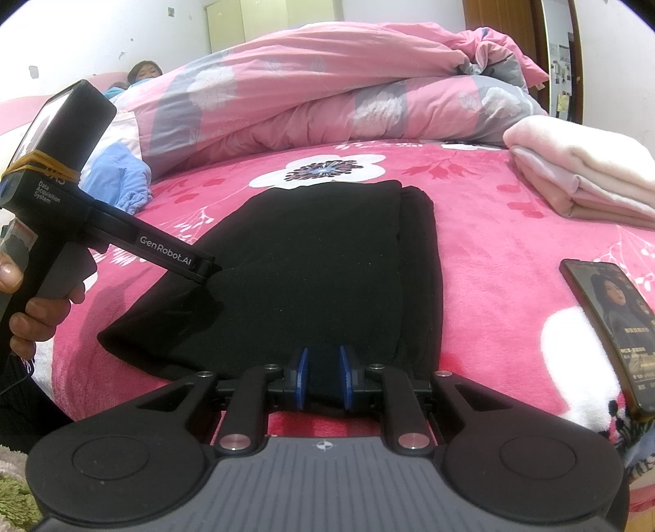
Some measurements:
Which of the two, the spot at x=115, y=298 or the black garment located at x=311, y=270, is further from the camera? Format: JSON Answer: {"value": "spot at x=115, y=298"}
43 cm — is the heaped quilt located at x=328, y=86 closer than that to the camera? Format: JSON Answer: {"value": false}
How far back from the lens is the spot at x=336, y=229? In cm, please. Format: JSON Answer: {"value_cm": 22.9}
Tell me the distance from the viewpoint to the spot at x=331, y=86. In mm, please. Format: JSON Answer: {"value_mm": 619}
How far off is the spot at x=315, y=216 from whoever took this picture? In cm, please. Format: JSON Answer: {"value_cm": 25.4}
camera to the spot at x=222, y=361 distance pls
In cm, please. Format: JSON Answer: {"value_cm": 14.4}
